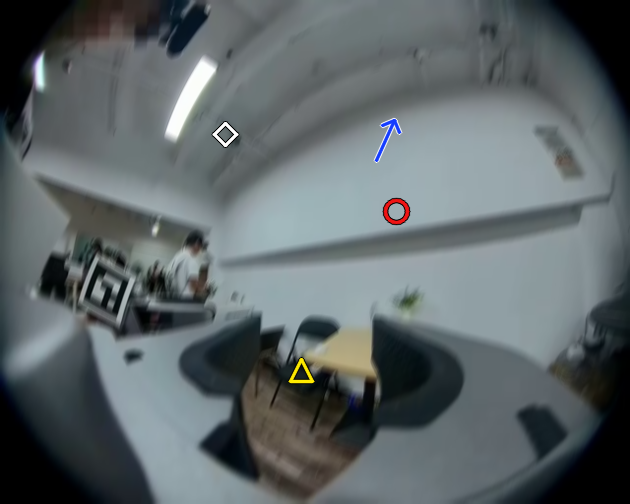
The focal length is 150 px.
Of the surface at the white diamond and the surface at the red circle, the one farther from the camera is the surface at the white diamond.
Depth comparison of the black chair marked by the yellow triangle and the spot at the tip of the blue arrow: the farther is the spot at the tip of the blue arrow.
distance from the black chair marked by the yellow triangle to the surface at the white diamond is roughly 315.1 cm
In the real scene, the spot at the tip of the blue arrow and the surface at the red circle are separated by 102.2 cm, point to point.
